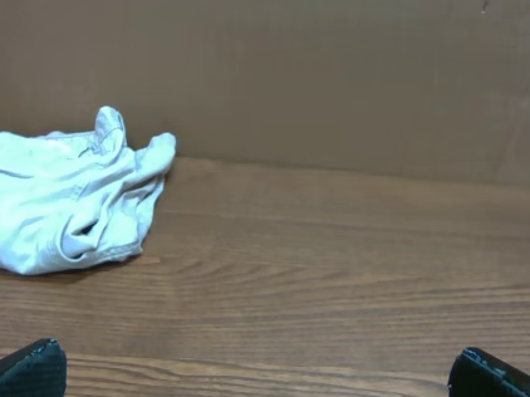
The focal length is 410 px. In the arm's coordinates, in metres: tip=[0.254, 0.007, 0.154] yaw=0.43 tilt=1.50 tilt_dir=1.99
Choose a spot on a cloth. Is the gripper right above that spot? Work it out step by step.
Cloth: pixel (32, 205)
Going straight down, the gripper lands: below the image
Gap right in the image ≈ -0.206 m
Gap up in the image ≈ 0.272 m
Image right, in the arm's axes = (cos(yaw), sin(yaw)) = (cos(0.43), sin(0.43)) = (0.909, 0.417)
Image up, in the arm's axes = (-sin(yaw), cos(yaw)) = (-0.417, 0.909)
Move = gap right × image right + gap up × image up = -0.206 × (0.909, 0.417) + 0.272 × (-0.417, 0.909) = (-0.301, 0.161) m
New position = tip + move = (0.254, 0.007) + (-0.301, 0.161) = (-0.047, 0.168) m
Length of the move = √((-0.301)² + 0.161²) = 0.341 m
Lined up (within 0.02 m)? 0.341 ≥ 0.02, so no
